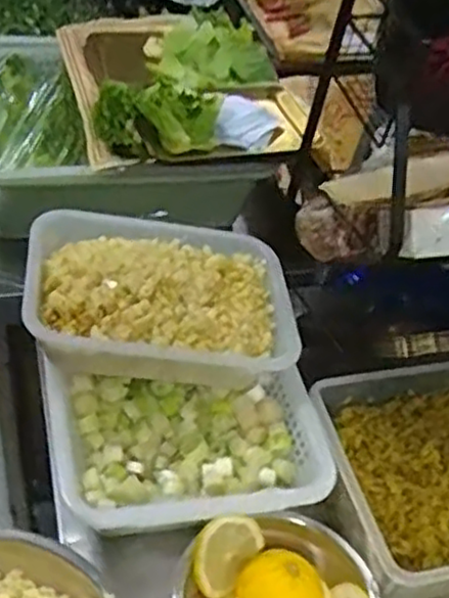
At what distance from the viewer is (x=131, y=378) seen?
684 millimetres

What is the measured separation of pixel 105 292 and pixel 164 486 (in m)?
0.180

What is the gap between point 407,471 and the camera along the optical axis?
68.4cm

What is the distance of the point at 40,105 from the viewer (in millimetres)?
895

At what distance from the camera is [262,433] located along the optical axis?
2.197 ft

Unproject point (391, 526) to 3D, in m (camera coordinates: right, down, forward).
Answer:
(0.143, 0.198, 0.635)

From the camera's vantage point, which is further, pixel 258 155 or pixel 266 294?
pixel 258 155

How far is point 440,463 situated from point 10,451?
64.9cm

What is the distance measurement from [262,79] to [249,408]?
445mm

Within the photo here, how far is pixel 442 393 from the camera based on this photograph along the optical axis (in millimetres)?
737

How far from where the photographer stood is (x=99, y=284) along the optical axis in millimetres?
640

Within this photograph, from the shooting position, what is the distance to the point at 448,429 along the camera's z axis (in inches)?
28.28

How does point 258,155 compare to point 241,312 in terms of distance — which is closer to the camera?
point 241,312

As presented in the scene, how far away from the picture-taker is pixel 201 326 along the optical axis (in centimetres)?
63.6

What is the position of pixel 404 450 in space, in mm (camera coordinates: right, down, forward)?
(169, 144, 700)

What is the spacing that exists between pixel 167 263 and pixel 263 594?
0.996 feet

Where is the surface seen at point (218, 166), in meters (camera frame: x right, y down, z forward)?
(-0.009, -0.150, 0.836)

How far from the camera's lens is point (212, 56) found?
3.053 feet

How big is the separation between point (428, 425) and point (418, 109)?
30.8 centimetres

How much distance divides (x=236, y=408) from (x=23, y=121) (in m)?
0.450
